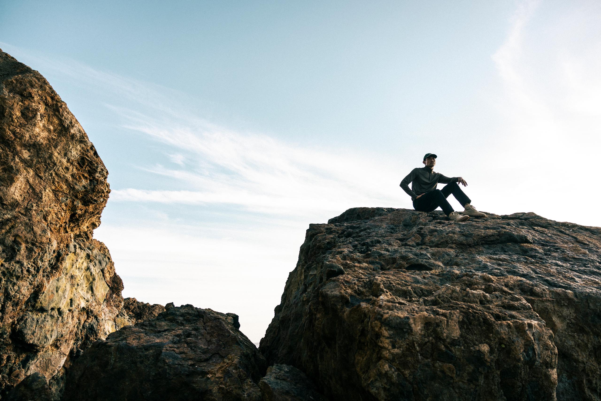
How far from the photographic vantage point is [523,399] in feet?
16.4

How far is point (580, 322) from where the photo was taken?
19.7 ft

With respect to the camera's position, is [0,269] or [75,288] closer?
[0,269]

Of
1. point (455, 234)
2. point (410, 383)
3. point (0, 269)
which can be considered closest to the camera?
point (410, 383)

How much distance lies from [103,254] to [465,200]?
11.1 meters

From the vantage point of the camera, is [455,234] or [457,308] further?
[455,234]

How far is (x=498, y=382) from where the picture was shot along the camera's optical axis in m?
5.01

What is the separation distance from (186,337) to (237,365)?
4.70 ft

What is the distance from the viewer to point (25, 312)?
317 inches

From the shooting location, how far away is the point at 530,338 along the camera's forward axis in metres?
5.18

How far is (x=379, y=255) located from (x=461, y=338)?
3105mm

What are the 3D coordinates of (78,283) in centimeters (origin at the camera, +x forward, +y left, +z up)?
(975, 588, -221)

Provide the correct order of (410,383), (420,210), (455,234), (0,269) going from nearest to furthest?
(410,383), (0,269), (455,234), (420,210)

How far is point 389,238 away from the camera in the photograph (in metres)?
9.33

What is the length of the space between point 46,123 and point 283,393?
803cm

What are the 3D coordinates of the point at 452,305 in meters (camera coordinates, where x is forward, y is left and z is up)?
(5.71, -2.35, -1.62)

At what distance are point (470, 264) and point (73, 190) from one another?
9.31 m

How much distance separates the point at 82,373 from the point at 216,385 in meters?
2.61

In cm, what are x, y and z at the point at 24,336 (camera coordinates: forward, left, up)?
(800, 598, -294)

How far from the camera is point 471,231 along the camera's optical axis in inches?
356

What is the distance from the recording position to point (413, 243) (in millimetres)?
8898

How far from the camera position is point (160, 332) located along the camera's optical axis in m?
7.99

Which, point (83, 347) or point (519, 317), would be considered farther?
point (83, 347)
